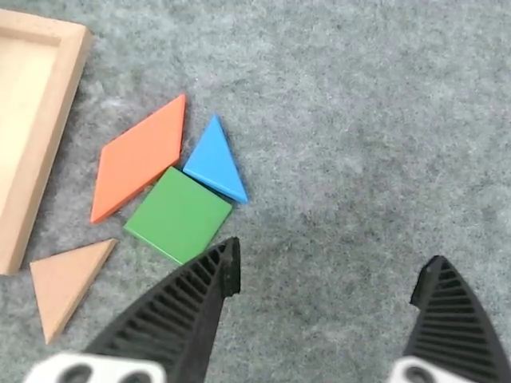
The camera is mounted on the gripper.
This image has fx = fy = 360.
Q: how far away is the tan triangle seen at <62, 277> from the camera in this shot
Use meters. Leave out the unit.
A: 0.153
Q: Depth to the green square seen at <180, 215>, please. Use meters. Leave out the unit.
A: 0.166
Q: Tell me how far it is between the tan triangle seen at <62, 277> and the blue triangle seen at <210, 163>. Use meters. Leave out the unit.
A: 0.080
Q: Could you tell me the width of the green square seen at <180, 215>, in meters? Leave out the unit.
A: 0.036
